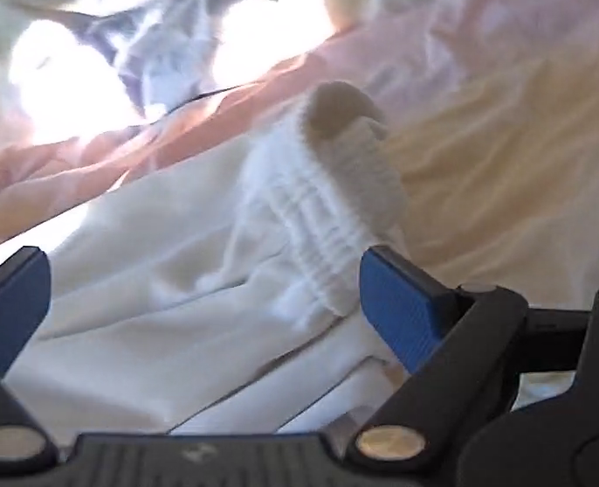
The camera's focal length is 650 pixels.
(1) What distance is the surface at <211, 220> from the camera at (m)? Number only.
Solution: 0.432
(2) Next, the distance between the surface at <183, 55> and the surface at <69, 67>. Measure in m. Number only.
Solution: 0.128
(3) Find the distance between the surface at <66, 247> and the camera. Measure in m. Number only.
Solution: 0.443
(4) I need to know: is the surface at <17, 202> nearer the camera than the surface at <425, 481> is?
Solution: No.
